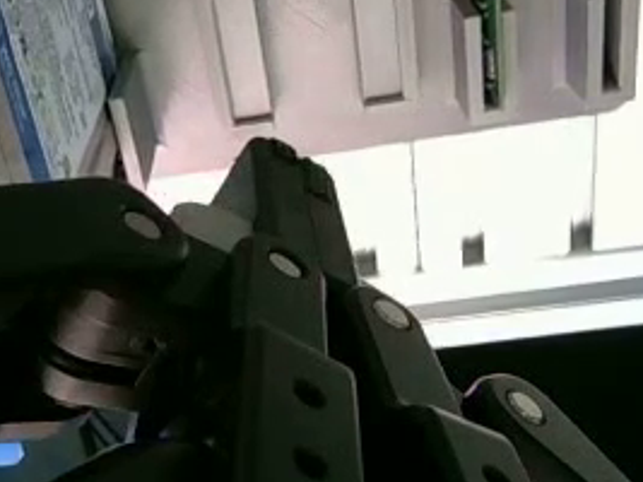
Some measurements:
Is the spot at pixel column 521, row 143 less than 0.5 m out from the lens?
Yes.
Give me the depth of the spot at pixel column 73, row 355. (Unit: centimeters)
Approximately 10.7 cm.
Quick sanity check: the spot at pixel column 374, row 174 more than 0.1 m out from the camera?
Yes.
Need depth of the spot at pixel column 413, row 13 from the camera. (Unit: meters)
Approximately 0.301 m.
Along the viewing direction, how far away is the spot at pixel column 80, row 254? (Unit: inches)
Approximately 3.9 in.
